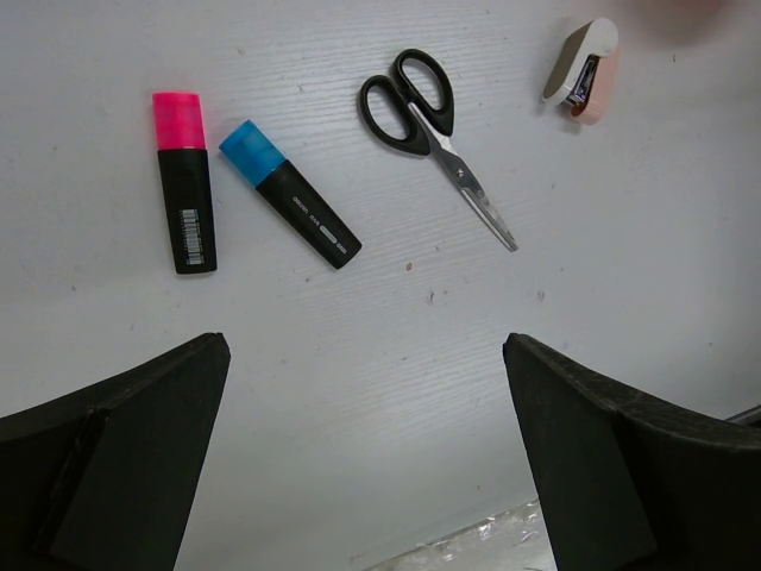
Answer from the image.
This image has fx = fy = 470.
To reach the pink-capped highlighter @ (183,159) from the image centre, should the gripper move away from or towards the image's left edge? towards
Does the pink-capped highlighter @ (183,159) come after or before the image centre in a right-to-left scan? after
